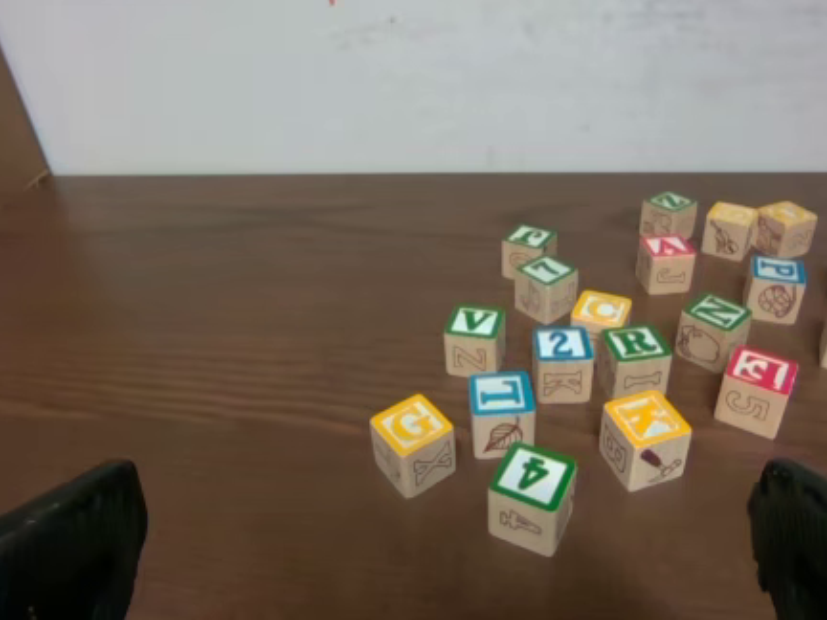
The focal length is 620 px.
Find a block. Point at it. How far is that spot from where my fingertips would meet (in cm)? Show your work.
Where the fingertips would meet: at (435, 496), depth ≈ 9.5 cm
Block: at (408, 429), depth ≈ 28.8 cm
Forward = object depth − fingertip depth = 28.8 − 9.5 = 19.3 cm
Right of the fingertips ≈ -1.4 cm
Down from the fingertips ≈ 3.7 cm
Distance = √(forward² + right² + down²) = √(19.3² + (-1.4)² + 3.7²) = 19.7 cm
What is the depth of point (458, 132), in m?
0.603
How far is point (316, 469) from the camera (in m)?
0.309
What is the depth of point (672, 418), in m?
0.284
